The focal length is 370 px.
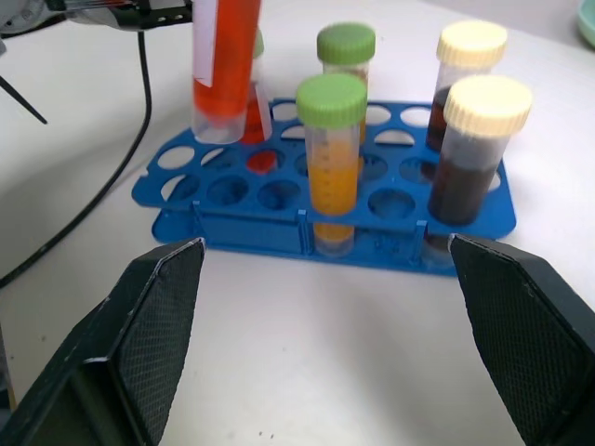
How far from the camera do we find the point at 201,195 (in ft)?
0.78

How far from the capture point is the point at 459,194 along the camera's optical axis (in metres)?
0.19

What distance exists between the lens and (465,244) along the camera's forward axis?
0.09 meters

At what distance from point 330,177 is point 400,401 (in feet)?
0.40

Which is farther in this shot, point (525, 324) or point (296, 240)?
point (296, 240)

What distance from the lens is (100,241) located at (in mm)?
286

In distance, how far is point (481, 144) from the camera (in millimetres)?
167

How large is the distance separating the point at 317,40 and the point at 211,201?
0.12 meters

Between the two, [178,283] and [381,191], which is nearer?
[178,283]

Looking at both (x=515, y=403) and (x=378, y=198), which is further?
(x=378, y=198)

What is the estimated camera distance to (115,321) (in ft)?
0.20

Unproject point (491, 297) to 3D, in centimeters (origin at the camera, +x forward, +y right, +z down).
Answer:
(8.0, 4.4, 1.7)

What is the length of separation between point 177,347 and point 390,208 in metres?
0.18

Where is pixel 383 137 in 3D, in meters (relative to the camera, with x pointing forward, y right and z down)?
(0.273, 0.067, -0.063)

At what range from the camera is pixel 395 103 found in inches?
11.29

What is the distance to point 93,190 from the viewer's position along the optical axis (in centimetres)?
32.4

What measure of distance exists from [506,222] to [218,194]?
0.18 meters

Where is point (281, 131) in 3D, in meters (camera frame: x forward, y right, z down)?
(0.282, -0.009, -0.070)

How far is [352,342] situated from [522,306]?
5.93 inches

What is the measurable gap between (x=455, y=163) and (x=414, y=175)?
0.202 ft

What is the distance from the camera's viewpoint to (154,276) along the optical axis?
70mm
